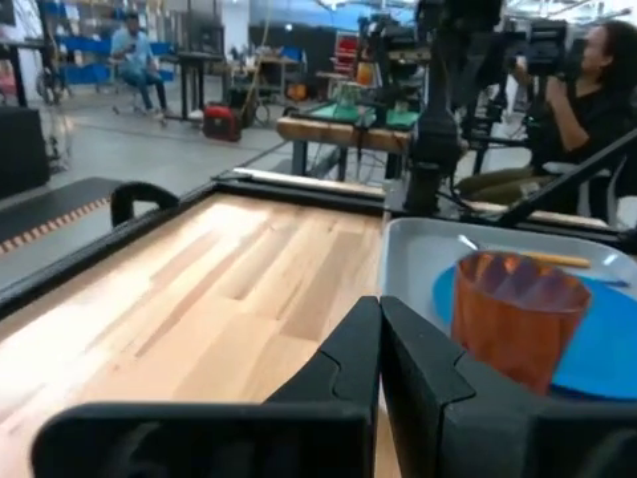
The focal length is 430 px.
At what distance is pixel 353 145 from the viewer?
1753 mm

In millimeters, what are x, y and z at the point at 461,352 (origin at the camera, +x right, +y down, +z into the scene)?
(25, 20, 73)

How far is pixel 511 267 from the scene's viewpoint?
0.327 meters

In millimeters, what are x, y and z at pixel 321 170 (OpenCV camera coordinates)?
(21, -365, 2308)

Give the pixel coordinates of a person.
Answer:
[592, 92]

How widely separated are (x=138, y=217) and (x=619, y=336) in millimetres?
612

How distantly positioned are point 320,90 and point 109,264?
16.250ft

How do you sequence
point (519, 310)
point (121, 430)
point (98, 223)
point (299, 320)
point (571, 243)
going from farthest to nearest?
point (98, 223), point (571, 243), point (299, 320), point (519, 310), point (121, 430)

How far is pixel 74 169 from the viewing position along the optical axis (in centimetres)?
374.8

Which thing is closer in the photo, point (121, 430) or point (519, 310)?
point (121, 430)

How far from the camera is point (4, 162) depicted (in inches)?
117.24

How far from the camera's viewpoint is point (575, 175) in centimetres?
65.2

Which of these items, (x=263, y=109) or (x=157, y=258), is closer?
(x=157, y=258)

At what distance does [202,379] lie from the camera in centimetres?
35.2

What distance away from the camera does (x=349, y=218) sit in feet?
2.380

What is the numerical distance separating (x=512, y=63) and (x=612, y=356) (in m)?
0.307

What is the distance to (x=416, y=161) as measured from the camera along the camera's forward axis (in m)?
0.685

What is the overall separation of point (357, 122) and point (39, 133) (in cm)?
264.4
